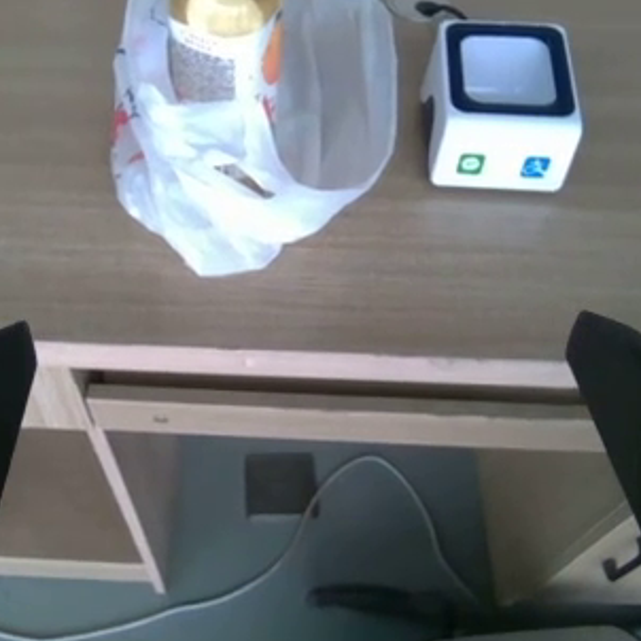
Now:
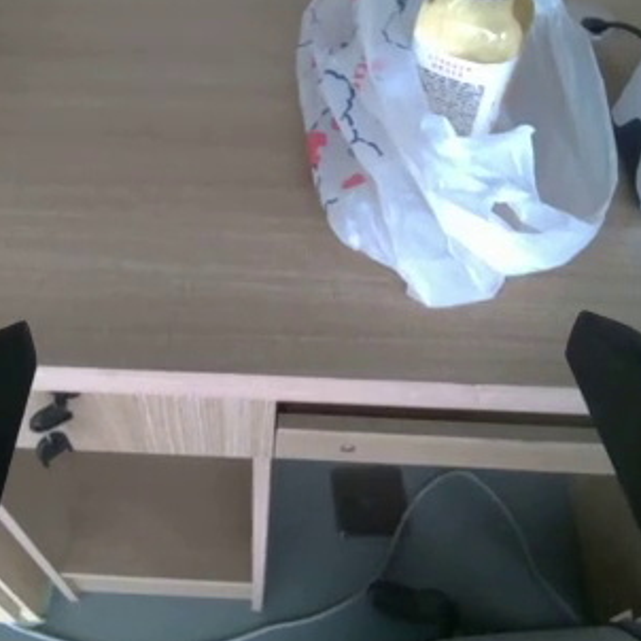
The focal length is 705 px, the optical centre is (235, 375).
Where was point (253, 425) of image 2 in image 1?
[60, 395]
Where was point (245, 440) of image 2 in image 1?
[59, 410]
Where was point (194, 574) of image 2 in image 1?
[92, 555]
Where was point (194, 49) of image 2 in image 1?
[33, 35]
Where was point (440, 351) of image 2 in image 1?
[208, 317]
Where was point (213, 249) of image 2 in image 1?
[10, 223]
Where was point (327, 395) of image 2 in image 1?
[100, 361]
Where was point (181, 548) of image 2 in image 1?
[81, 530]
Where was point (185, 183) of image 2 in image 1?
out of view
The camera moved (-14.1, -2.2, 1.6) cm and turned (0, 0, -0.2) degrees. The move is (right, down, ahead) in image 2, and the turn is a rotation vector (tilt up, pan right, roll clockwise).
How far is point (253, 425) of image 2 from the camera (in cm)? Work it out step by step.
Same point in image 1: (60, 395)
Lens distortion: small
With the camera's turn undone = (60, 395) rotated by (0, 0, 0.2) degrees = (60, 394)
Disparity in x = 60 - 253 = -193 px
Pixels from centre = 60 - 235 = -175 px
Depth = (focal length × move right - pixels from centre × move ahead) / disparity = (705 × (-14.1) - (-175) × 1.6) / (-193) = (-9940.5 - (-280)) / (-193) = -9660.5 / (-193) = 50.1 cm
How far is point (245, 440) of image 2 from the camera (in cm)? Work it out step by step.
Same point in image 1: (59, 410)
Lens distortion: small
With the camera's turn undone = (59, 410) rotated by (0, 0, 0.2) degrees = (59, 409)
Disparity in x = 59 - 245 = -186 px
Pixels from centre = 59 - 235 = -176 px
Depth = (focal length × move right - pixels from centre × move ahead) / disparity = (705 × (-14.1) - (-176) × 1.6) / (-186) = (-9940.5 - (-281.6)) / (-186) = -9658.9 / (-186) = 51.9 cm
